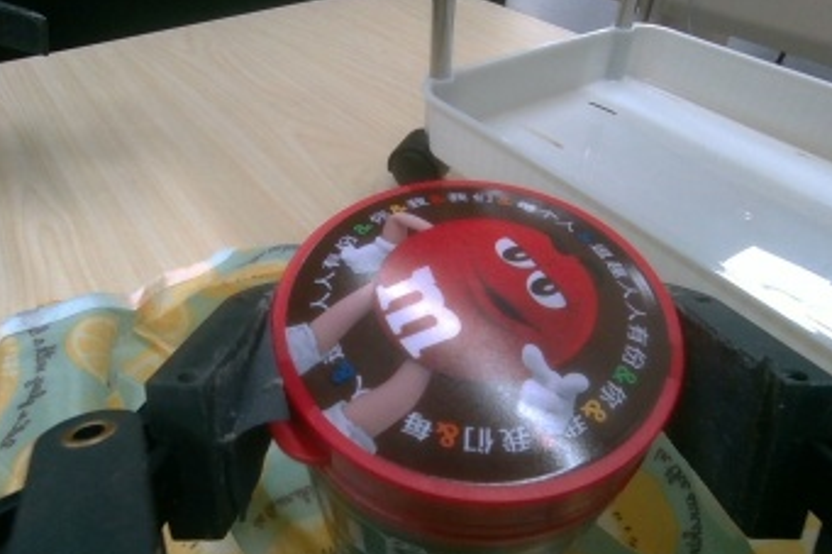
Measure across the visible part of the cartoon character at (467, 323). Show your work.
Real size ≈ 4.6 cm
Edge pixels: (288, 340), (594, 312)
Apparent size = √((594 − 288)² + (340 − 312)²) = 307 px
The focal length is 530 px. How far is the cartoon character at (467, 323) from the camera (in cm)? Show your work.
Distance = focal length × real size ÷ apparent size = 530 × 4.6 ÷ 307 = 7.9 cm
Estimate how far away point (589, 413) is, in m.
0.07
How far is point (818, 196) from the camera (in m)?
0.30
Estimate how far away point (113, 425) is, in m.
0.06
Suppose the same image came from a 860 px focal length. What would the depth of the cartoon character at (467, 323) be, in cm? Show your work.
Distance = focal length × real size ÷ apparent size = 860 × 4.6 ÷ 307 = 12.9 cm
